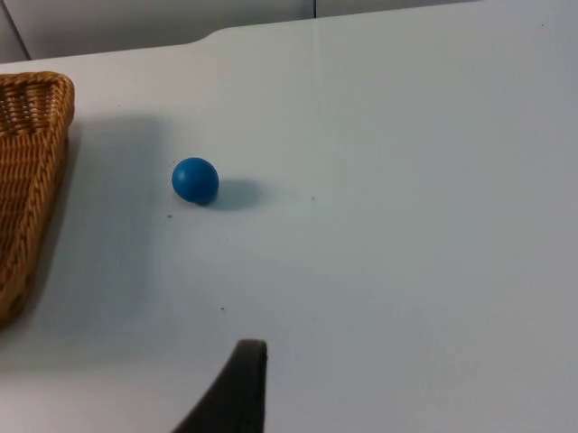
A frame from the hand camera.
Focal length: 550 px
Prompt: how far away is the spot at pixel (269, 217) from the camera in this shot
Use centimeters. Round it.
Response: 51

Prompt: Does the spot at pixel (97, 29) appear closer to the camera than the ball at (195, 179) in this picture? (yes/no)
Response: no

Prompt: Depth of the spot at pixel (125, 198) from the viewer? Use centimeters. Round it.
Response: 53

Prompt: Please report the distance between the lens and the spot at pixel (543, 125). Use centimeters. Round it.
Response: 57

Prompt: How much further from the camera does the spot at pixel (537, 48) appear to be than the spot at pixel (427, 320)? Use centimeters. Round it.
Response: 24

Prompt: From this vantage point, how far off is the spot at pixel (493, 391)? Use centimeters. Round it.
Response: 38

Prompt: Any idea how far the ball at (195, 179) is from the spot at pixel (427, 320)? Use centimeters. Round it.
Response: 23

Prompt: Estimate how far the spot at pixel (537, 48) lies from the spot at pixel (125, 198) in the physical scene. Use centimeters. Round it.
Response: 51

